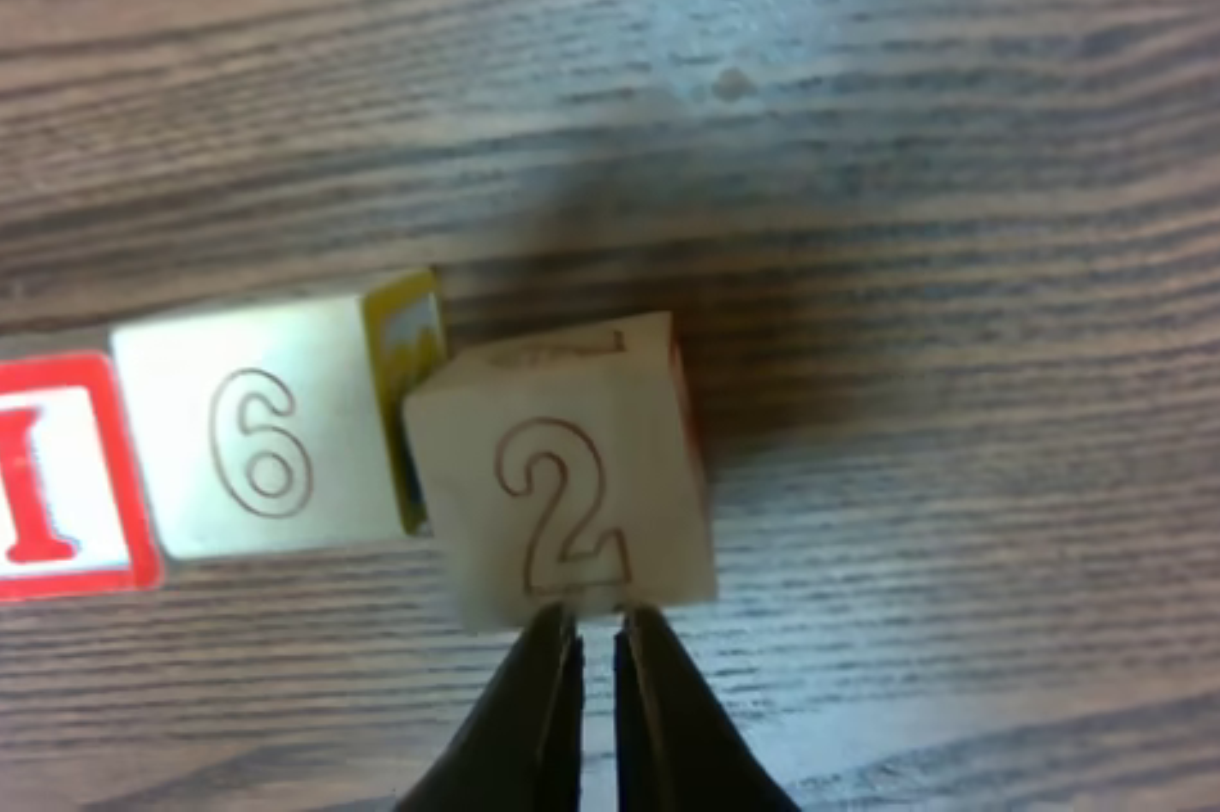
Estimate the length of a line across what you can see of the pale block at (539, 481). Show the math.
Real size: about 3.0 cm
Edge pixels: (428, 502), (696, 453)
Size in pixels = sqrt((696 - 428)^2 + (502 - 453)^2) = 272 px
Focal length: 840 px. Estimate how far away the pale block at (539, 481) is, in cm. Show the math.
Distance from the camera = focal length * real size / size in pixels = 840 * 3.0 / 272 = 9.3 cm
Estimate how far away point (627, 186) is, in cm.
11.5
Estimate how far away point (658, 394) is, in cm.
8.8
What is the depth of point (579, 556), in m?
0.091
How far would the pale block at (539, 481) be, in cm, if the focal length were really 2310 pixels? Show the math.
Distance from the camera = focal length * real size / size in pixels = 2310 * 3.0 / 272 = 25.5 cm
